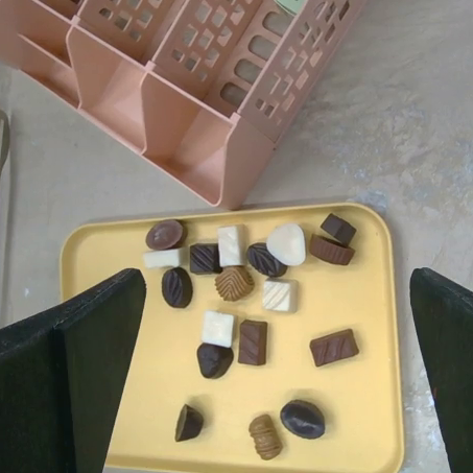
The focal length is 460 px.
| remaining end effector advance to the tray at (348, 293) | 11 centimetres |
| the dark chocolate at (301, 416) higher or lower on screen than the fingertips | Lower |
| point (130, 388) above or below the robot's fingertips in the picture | Below |
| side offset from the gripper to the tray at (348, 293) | Right by 6 centimetres |
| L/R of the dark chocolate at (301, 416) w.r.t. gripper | Right |
